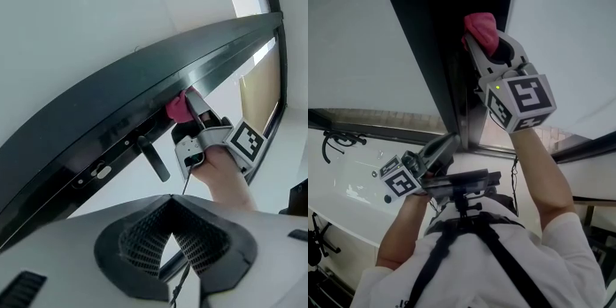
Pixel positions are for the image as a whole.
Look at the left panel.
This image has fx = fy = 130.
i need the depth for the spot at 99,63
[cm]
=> 18.6 cm
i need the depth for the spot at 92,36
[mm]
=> 162 mm
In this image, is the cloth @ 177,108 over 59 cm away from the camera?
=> nope
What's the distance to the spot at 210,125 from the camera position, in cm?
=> 20.3 cm
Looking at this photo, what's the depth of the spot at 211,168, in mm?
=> 216 mm
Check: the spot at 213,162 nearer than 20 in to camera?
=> yep
